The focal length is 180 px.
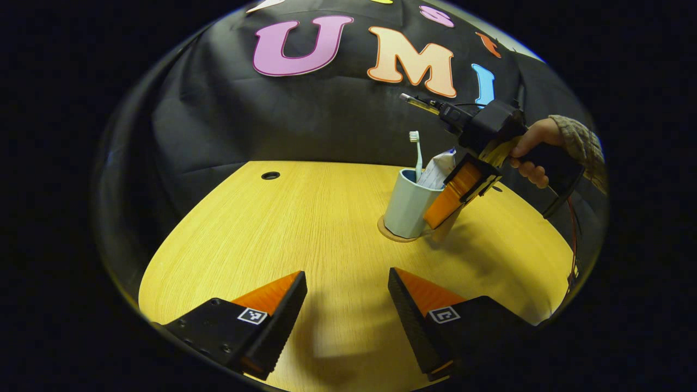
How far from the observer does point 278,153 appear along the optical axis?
0.52 meters

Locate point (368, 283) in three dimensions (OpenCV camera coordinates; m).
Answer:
(0.025, 0.123, 0.201)

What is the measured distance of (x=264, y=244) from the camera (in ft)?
0.78

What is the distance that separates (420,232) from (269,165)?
1.564ft

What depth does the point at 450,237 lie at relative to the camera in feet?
0.95

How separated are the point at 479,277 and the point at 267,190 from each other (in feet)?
1.55

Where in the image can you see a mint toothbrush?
(417, 152)

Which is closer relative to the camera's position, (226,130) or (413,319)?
(413,319)

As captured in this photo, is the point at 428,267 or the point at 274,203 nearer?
the point at 428,267

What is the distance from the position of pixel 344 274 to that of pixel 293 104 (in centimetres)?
51.2

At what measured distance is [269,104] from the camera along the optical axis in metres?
0.41

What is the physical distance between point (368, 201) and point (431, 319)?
0.33 m

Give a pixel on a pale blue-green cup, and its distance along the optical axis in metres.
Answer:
(405,209), 0.251 metres

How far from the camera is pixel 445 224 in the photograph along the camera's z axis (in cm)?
21.9

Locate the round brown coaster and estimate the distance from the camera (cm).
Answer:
(389, 235), 28.3 cm

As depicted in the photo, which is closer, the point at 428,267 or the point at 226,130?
the point at 428,267

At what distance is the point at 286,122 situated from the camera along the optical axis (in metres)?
0.46

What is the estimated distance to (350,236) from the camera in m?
0.28

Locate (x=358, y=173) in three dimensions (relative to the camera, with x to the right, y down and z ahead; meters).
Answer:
(0.027, -0.087, 0.502)

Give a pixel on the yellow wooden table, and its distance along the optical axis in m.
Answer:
[305, 228], 0.283 m

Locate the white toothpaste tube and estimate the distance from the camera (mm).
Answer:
[438,169], 229 mm

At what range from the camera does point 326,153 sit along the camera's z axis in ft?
1.78
